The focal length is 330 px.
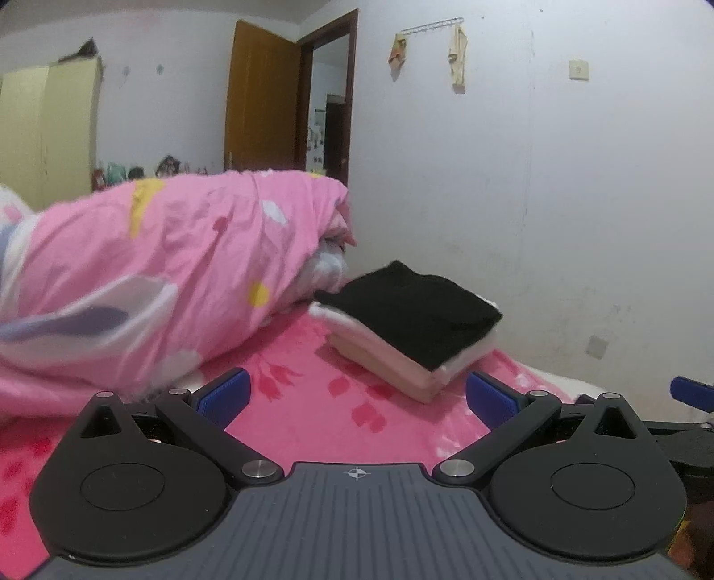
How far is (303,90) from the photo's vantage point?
7.007 ft

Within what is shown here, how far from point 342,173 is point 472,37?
3.660ft

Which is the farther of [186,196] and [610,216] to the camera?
[610,216]

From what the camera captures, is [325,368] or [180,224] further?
[325,368]

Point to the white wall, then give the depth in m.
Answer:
(535, 200), 1.087 m

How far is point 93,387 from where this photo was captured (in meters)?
0.359

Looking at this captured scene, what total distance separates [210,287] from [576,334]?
1209 mm

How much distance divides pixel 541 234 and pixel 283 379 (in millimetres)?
1056

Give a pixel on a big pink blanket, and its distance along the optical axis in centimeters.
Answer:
[156, 267], 42.6 centimeters

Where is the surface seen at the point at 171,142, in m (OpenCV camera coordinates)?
(-1.230, -0.972, 1.777)

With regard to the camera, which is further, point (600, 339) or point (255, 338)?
point (600, 339)

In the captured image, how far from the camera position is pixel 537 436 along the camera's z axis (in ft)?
0.236

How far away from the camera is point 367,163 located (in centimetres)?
174.0

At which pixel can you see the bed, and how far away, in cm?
[312,401], 49.0 cm

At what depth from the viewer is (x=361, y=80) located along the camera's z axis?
161.7 centimetres

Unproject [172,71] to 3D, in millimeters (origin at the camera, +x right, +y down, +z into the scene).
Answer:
(-1231, -1451, 1586)

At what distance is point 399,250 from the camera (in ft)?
5.588

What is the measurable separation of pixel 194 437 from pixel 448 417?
0.458m

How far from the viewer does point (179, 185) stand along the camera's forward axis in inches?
21.62

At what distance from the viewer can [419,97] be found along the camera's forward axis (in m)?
1.369
